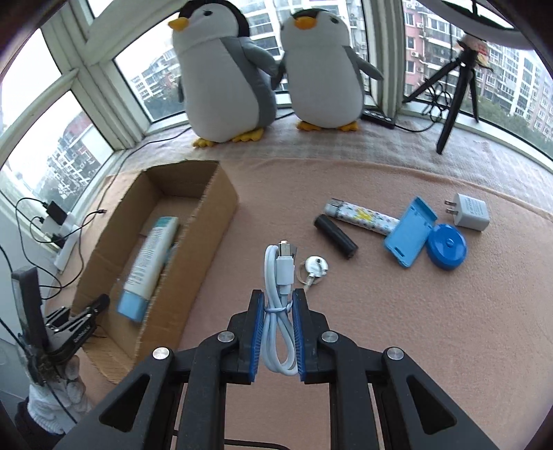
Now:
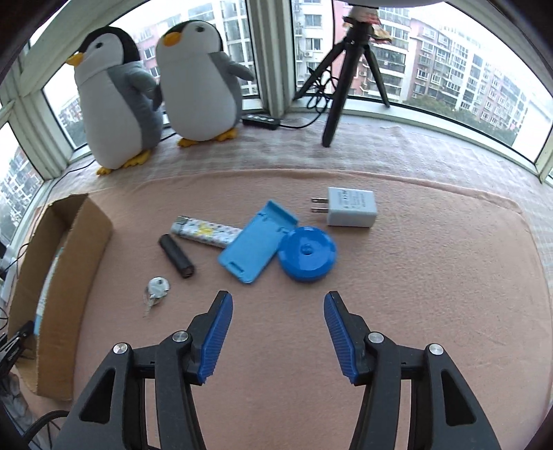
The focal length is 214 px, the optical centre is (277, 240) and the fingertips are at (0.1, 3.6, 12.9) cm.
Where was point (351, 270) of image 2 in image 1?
[472, 263]
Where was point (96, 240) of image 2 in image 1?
[225, 212]
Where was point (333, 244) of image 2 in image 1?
[464, 241]
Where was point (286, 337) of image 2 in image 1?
[433, 314]
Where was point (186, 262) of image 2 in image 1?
[353, 244]
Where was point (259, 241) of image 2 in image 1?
[412, 232]
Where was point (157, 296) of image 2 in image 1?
[316, 275]
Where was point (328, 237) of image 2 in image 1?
[461, 236]
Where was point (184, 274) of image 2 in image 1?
[348, 255]
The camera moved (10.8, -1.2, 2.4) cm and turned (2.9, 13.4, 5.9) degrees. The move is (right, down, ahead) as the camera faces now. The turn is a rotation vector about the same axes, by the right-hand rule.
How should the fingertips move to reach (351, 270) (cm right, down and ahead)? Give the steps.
Match in image 1: (472, 263)
Lens distortion: too large to triangulate
Estimated depth ~ 18.0 cm
Right of the camera ~ 6.5 cm
Down from the camera ~ 2.6 cm
Offset = (right, down, depth) - fingertips = (6.5, 2.6, 18.0) - (0.1, 3.6, 12.9) = (6.4, -1.0, 5.1) cm
If I closed now, would that point be between the fingertips? no
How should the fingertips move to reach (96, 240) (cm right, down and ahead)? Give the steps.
Match in image 1: (225, 212)
Lens distortion: too large to triangulate
Estimated depth ~ 19.5 cm
Right of the camera ~ -22.5 cm
Down from the camera ~ 0.0 cm
Offset = (right, down, depth) - fingertips = (-22.5, 0.0, 19.5) - (0.1, 3.6, 12.9) = (-22.6, -3.6, 6.6) cm
If I closed now, would that point be between the fingertips? no
